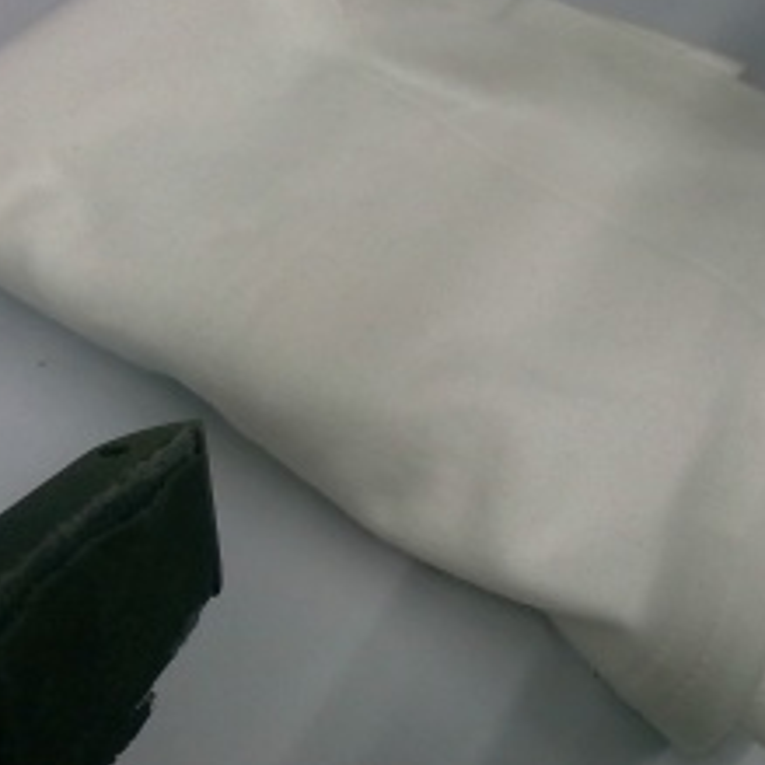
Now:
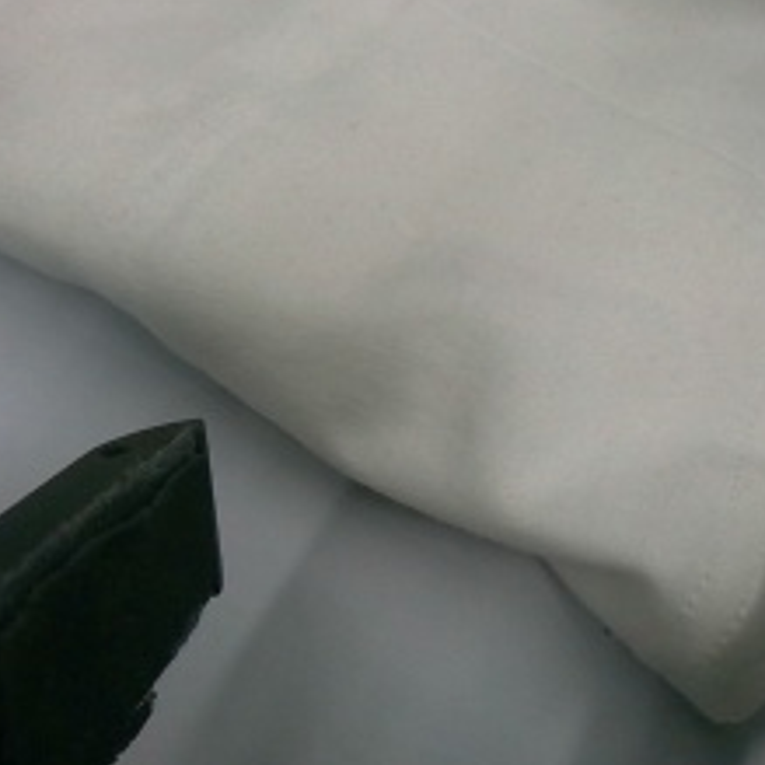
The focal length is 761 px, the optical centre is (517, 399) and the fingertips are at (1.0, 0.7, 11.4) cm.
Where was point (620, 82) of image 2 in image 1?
[618, 203]
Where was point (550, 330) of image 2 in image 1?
[552, 420]
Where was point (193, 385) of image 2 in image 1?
[255, 459]
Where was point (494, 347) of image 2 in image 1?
[505, 435]
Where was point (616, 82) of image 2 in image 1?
[615, 203]
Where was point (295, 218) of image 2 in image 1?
[344, 325]
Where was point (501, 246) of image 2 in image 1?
[513, 348]
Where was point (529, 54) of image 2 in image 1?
[541, 179]
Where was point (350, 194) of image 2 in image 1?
[389, 304]
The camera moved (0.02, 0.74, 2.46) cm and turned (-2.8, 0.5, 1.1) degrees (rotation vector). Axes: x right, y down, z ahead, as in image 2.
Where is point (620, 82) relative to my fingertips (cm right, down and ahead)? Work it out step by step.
In image 1: (618, 203)
Lens distortion: small
Corrected for the turn = (618, 203) rotated by (2.8, -0.5, -1.1) degrees = (608, 161)
Disparity in y = 161 - 82 = 79 px
Pixels from centre = 161 - 399 = -238 px
Depth = (focal length × move down - pixels from centre × move ahead) / disparity = (761 × 0.74 - (-238) × 2.46) / 79 = (563.14 - (-585.48)) / 79 = 1148.62 / 79 = 14.5 cm
Right of the camera = (x - centre x) × depth / focal length = (620 - 517) × 14.5 / 761 = 2.0 cm
Down from the camera = (y - centre y) × depth / focal length = (82 - 399) × 14.5 / 761 = -6.0 cm
From the fingertips = (right, down, depth) - fingertips = (2.0, -6.0, 14.5) - (1.0, 0.7, 11.4) = (1.0, -6.7, 3.1) cm
Would closing now pinch that exact spot? no
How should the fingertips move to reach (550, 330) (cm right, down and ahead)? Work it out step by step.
In image 1: (552, 420)
Lens distortion: small
Corrected for the turn = (552, 420) rotated by (2.8, -0.5, -1.1) degrees = (545, 382)
Disparity in y = 382 - 330 = 52 px
Pixels from centre = 382 - 399 = -17 px
Depth = (focal length × move down - pixels from centre × move ahead) / disparity = (761 × 0.74 - (-17) × 2.46) / 52 = (563.14 - (-41.82)) / 52 = 604.96 / 52 = 11.6 cm
Right of the camera = (x - centre x) × depth / focal length = (550 - 517) × 11.6 / 761 = 0.5 cm
Down from the camera = (y - centre y) × depth / focal length = (330 - 399) × 11.6 / 761 = -1.1 cm
From the fingertips = (right, down, depth) - fingertips = (0.5, -1.1, 11.6) - (1.0, 0.7, 11.4) = (-0.5, -1.8, 0.2) cm
Would closing now pinch that exact spot? maybe
